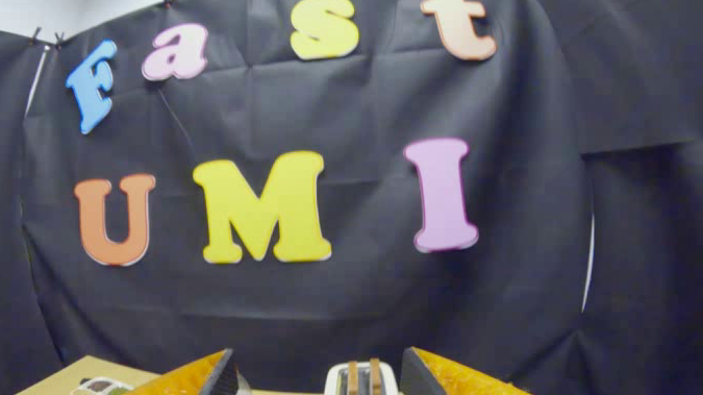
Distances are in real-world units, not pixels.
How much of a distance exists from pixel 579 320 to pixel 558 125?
628 millimetres

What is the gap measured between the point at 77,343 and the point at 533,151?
5.330 feet

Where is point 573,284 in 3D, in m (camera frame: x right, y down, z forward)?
(0.620, 0.261, 0.746)

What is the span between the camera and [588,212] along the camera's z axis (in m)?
0.750

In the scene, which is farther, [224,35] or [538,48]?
[224,35]

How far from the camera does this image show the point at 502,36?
839 millimetres

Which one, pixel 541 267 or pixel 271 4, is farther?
pixel 271 4

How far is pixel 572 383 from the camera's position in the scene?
65.5 centimetres

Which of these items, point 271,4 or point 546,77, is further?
point 271,4

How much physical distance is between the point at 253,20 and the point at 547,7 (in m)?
0.965

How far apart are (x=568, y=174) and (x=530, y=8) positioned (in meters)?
0.656

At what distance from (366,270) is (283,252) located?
0.213 meters

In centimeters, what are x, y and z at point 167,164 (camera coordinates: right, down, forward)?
(-52.6, -11.5, 85.8)

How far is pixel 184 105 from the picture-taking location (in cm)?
87.1

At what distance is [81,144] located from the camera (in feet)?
2.847

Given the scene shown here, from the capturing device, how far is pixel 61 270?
2.608 feet

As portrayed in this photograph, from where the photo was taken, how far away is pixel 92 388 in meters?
0.517

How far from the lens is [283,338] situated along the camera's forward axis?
0.799m

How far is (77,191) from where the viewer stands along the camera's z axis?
0.836 metres

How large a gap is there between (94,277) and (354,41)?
1.168 metres

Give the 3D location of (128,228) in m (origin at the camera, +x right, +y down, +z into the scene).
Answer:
(-0.656, 0.101, 0.831)
